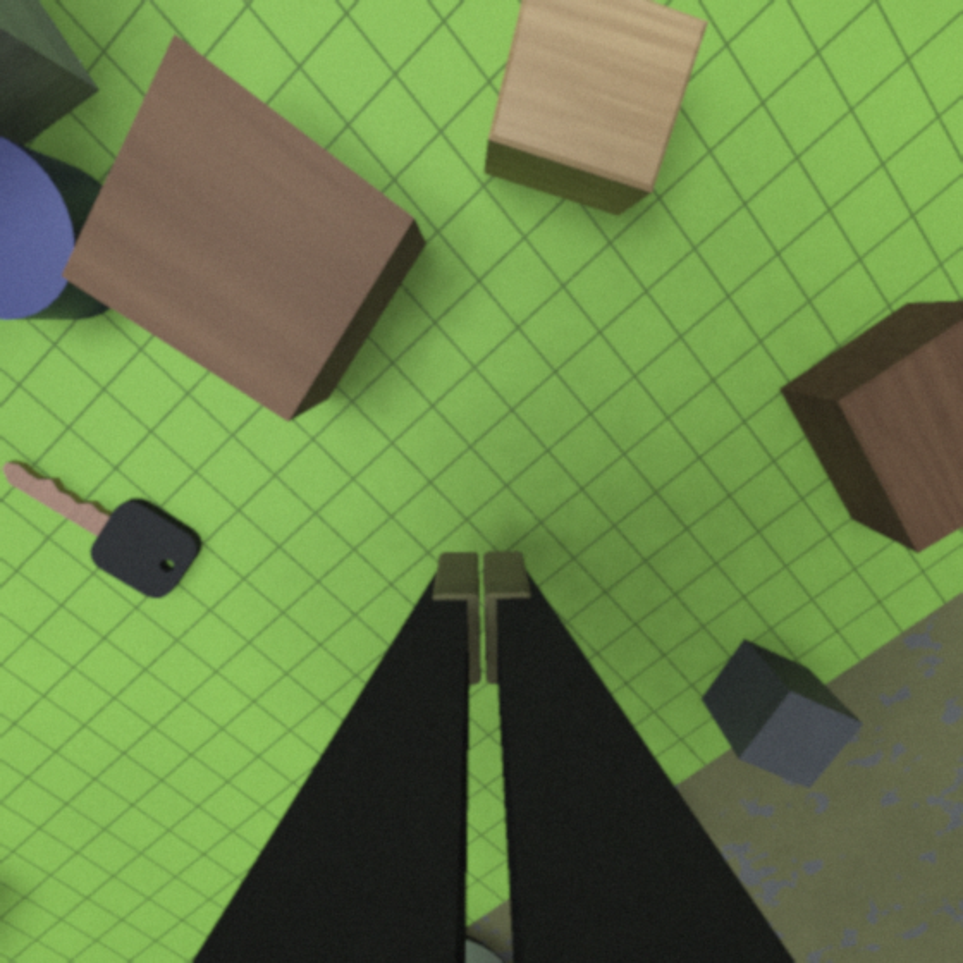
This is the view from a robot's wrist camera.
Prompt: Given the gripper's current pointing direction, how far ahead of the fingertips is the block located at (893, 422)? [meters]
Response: 0.007 meters

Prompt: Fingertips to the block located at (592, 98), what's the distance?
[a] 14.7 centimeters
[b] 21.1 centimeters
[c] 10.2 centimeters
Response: c

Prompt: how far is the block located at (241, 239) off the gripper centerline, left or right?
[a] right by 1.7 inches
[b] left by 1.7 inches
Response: b

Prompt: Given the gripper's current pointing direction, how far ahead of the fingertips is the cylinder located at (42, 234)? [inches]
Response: 0.3 inches

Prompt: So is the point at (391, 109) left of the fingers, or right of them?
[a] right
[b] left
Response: b

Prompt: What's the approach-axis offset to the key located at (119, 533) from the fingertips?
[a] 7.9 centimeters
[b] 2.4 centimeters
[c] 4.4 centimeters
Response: b

